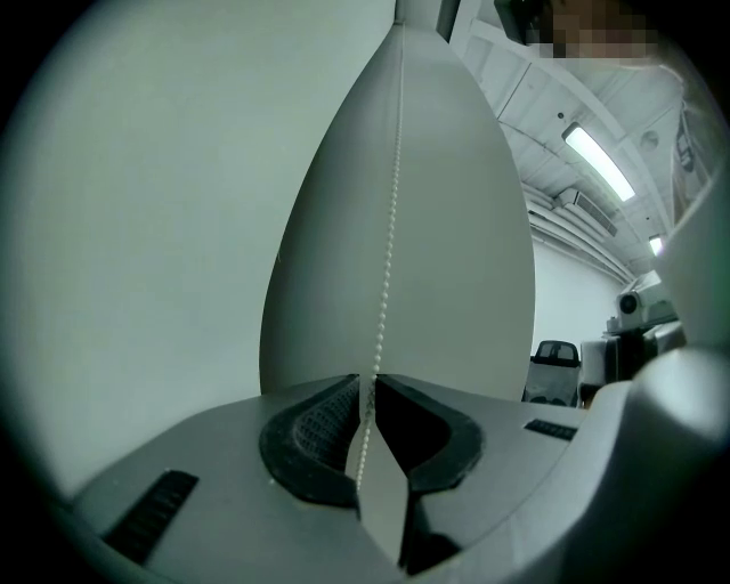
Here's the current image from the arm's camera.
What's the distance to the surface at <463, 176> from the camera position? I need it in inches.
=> 6.3
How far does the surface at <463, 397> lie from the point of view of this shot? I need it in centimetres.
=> 6.7
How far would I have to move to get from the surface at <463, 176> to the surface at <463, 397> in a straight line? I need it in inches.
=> 8.5
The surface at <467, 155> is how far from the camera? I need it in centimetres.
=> 16.2
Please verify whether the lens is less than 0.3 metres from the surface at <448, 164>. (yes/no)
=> Yes
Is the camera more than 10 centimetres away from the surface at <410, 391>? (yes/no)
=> No
